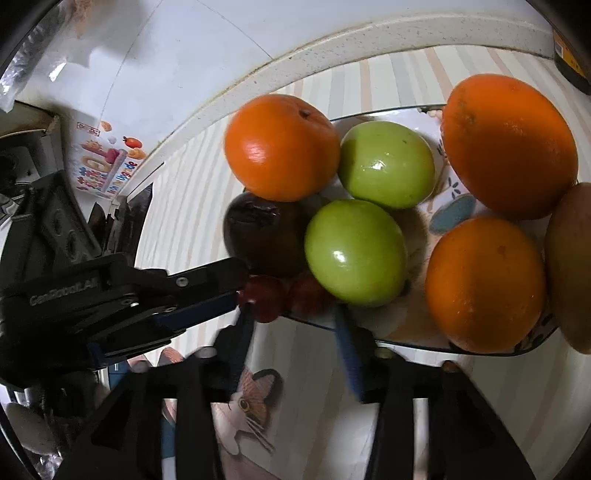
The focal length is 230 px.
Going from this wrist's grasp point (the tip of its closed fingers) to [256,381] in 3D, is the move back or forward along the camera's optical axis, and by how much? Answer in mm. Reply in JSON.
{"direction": "forward", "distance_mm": 57}

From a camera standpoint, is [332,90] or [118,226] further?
[118,226]

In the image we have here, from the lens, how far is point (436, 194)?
0.13m

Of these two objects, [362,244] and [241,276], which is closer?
[362,244]

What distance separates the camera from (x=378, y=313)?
0.13 m

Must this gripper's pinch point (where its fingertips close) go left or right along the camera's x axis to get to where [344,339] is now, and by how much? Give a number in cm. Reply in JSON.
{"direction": "right", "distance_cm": 2.0}

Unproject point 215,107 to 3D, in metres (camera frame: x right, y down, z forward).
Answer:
(-0.138, -0.250, 0.326)

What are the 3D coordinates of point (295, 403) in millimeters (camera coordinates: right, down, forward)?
(1, 127, 158)

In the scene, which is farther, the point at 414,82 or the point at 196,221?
the point at 196,221

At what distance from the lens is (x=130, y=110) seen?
318 mm

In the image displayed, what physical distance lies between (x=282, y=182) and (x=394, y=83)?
0.19 meters

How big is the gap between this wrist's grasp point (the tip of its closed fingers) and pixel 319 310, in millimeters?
14

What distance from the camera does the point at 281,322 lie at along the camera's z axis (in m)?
0.19

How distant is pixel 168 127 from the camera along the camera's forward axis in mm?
396

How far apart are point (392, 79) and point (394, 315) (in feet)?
0.74

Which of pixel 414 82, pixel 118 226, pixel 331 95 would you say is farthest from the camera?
pixel 118 226

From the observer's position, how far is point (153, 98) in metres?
0.30

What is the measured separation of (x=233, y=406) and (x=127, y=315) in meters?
0.18

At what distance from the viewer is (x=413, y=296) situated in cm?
12.2

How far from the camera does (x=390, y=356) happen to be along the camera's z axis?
73 millimetres

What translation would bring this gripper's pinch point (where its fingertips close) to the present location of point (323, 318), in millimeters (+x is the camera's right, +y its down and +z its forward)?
(16, 5, 6)

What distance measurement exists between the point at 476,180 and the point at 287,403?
205 millimetres

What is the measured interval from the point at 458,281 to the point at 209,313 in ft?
0.46

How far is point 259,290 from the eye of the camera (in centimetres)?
13.3

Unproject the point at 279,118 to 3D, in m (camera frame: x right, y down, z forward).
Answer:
(-0.007, -0.058, 0.089)

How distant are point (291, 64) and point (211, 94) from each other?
0.16m

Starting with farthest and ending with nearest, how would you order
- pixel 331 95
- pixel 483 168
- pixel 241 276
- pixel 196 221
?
pixel 196 221, pixel 331 95, pixel 241 276, pixel 483 168
